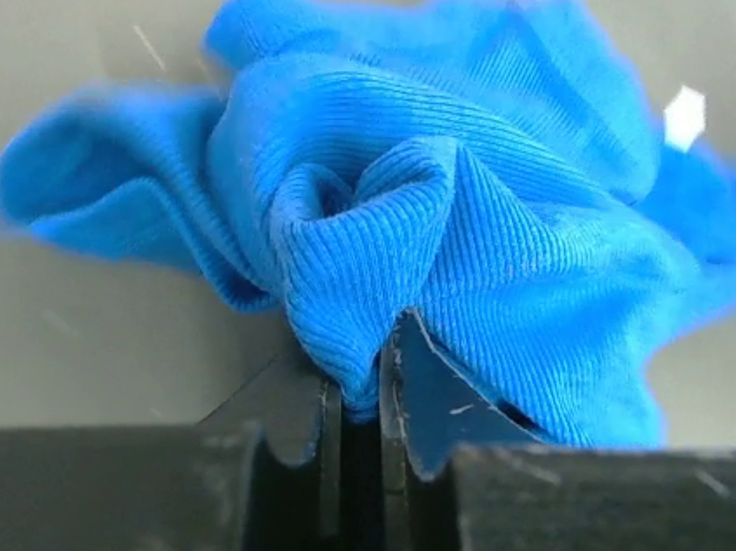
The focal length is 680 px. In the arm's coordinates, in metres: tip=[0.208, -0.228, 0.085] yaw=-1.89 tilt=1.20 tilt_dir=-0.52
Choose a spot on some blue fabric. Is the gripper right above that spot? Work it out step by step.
Blue fabric: at (453, 159)
Where the gripper would land: (364, 309)
Error right in the image ≈ 0.004 m
Error up in the image ≈ 0.024 m
Image right, in the arm's axes = (cos(yaw), sin(yaw)) = (cos(-1.89), sin(-1.89)) = (-0.314, -0.949)
Image up, in the arm's axes = (-sin(yaw), cos(yaw)) = (0.949, -0.314)
Move = error right · image right + error up · image up = 0.004 · (-0.314, -0.949) + 0.024 · (0.949, -0.314) = (0.022, -0.011) m
Target = tip + move = (0.208, -0.228) + (0.022, -0.011) = (0.230, -0.239) m
Distance to move = √(0.022² + (-0.011)²) = 0.025 m
Lined up (within 0.02 m)? 0.025 ≥ 0.02, so no
